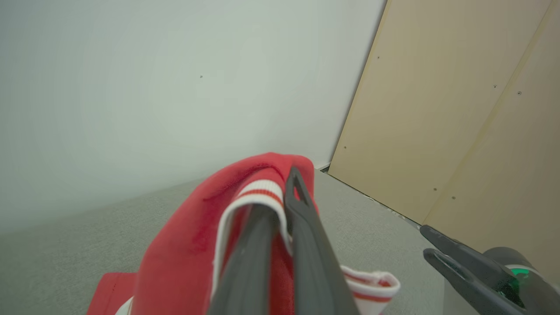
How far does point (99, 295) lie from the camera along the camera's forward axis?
207mm

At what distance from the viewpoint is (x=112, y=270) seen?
9.22 inches

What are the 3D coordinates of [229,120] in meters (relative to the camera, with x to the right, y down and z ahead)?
(-0.148, -0.133, 0.604)

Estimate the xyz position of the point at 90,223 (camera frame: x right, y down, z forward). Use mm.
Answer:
(-263, 78, 278)

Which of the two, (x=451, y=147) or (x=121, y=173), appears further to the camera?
(x=451, y=147)

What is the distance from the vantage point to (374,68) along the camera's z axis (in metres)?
0.93

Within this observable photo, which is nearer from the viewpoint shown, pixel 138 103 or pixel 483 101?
pixel 138 103

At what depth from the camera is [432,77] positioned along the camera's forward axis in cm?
81.2

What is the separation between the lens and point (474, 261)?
0.17 metres

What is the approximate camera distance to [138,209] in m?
0.33

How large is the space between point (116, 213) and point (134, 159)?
19.0 centimetres

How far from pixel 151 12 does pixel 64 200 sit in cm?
38.9

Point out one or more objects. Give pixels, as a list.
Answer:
- striped band (257, 190)

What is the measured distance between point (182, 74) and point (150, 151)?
187mm

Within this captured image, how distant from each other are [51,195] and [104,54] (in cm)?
27.3

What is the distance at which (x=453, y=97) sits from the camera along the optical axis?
31.08 inches

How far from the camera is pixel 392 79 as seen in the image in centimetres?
90.2
